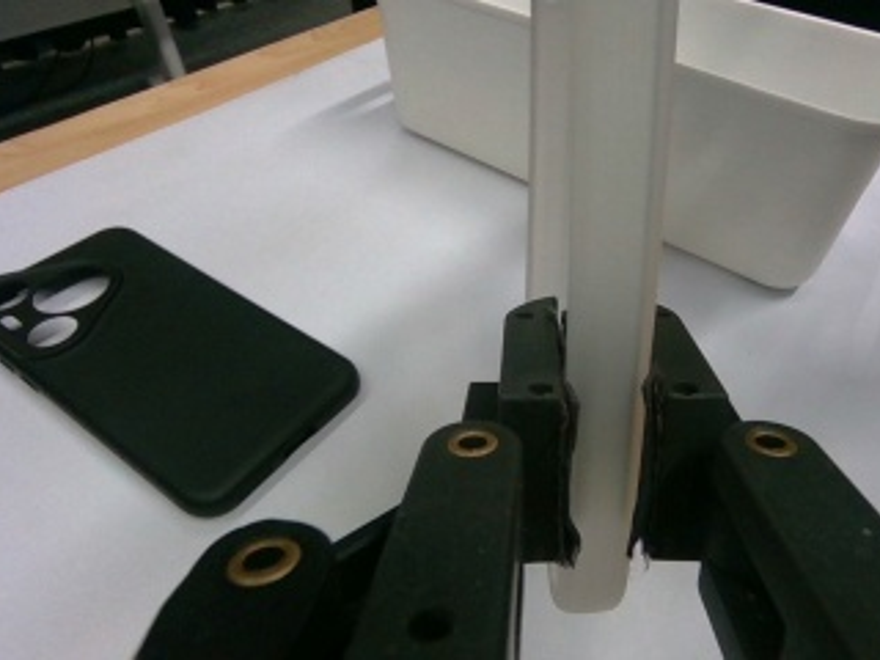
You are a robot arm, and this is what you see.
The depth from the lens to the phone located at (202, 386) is 9 in.
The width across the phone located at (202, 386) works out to 3 in.
